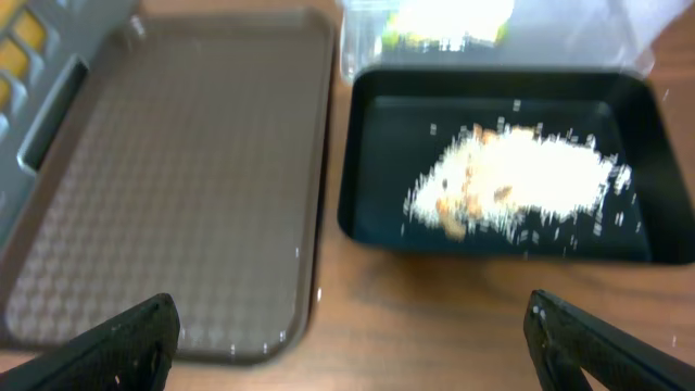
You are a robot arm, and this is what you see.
The horizontal and vertical correction to target the black tray seen at [599, 103] is 25 cm right and 1 cm up.
The along-axis distance from the fingertips to the black tray seen at [599, 103] works out to 28 cm.
